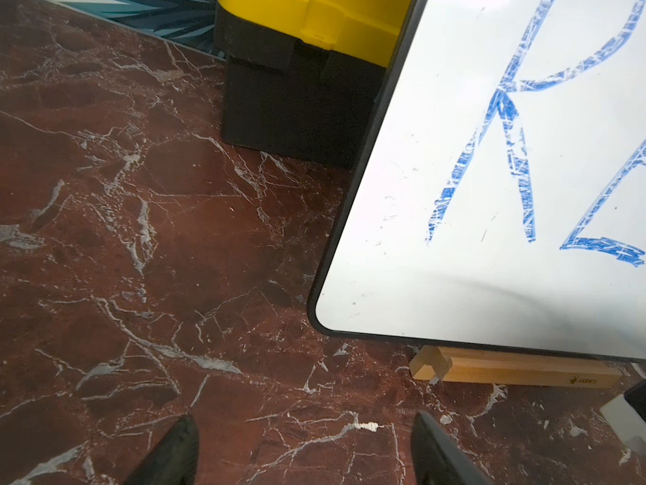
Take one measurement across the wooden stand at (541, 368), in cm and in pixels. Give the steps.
Physical span ≈ 19.9 cm
Opposite edges: (410, 362), (622, 372)
Span in the image = sqrt((622 - 410)^2 + (372 - 362)^2) = 212 px
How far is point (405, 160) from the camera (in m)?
0.168
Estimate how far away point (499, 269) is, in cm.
22.0
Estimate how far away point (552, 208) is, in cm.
20.2
